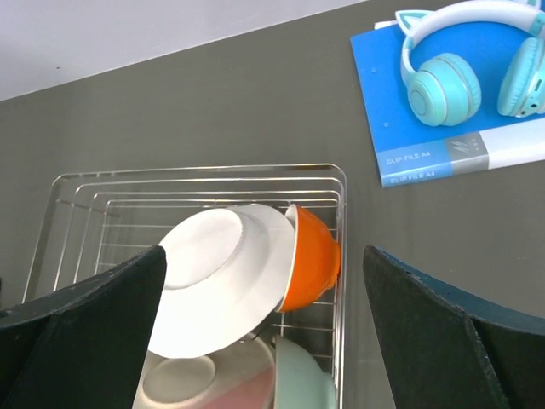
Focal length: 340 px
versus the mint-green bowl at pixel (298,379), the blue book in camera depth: farther
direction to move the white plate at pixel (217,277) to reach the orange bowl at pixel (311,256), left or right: right
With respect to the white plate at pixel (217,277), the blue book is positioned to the right in the frame.
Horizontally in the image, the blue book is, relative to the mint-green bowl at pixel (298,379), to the right.
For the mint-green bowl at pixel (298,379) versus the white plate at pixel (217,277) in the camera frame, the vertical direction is down.
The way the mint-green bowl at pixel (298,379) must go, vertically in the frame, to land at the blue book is up.
